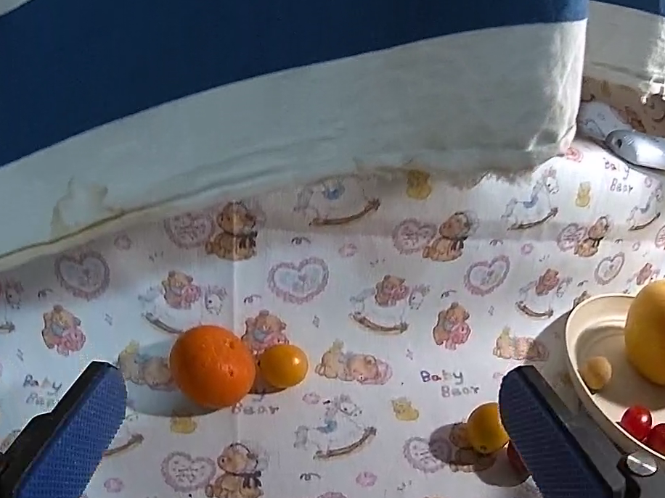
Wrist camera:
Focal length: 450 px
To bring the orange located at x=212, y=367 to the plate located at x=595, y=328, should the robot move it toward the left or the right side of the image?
right
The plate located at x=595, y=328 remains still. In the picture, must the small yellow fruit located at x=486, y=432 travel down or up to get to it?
up
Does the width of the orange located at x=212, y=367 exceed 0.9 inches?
yes
